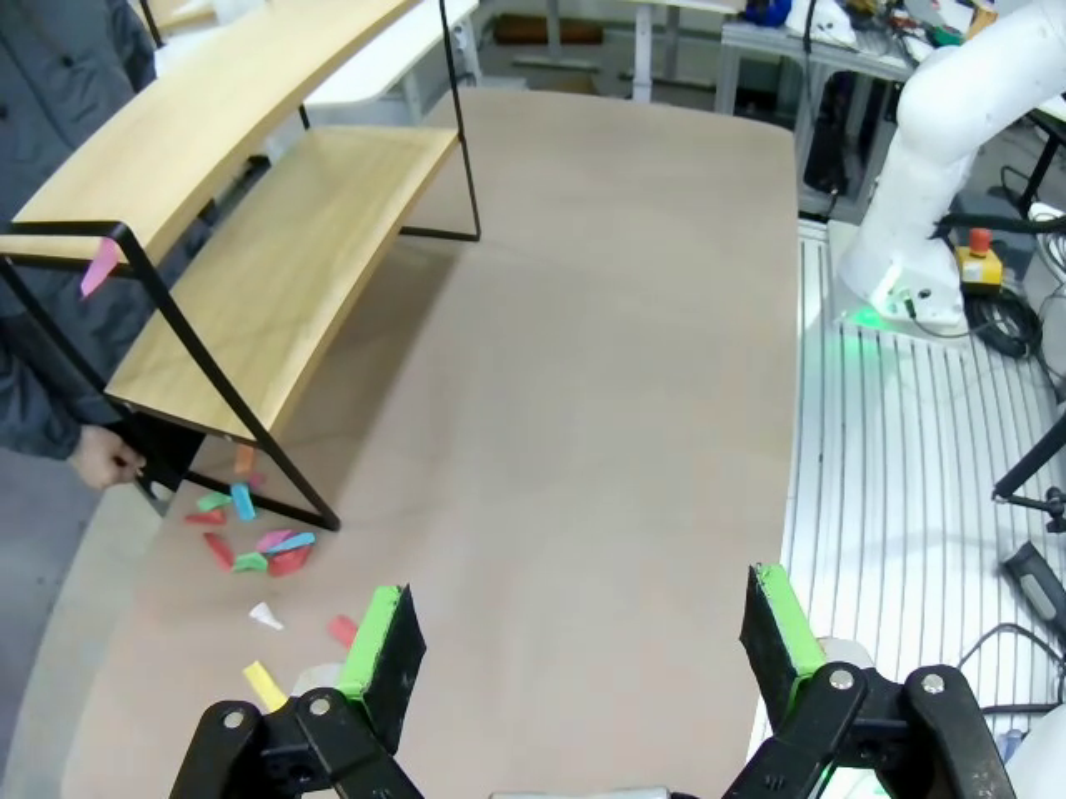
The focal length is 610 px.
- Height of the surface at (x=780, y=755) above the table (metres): 0.402
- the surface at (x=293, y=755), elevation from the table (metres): 0.396
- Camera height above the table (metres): 0.497
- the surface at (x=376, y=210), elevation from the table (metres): 0.162
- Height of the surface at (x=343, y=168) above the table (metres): 0.163
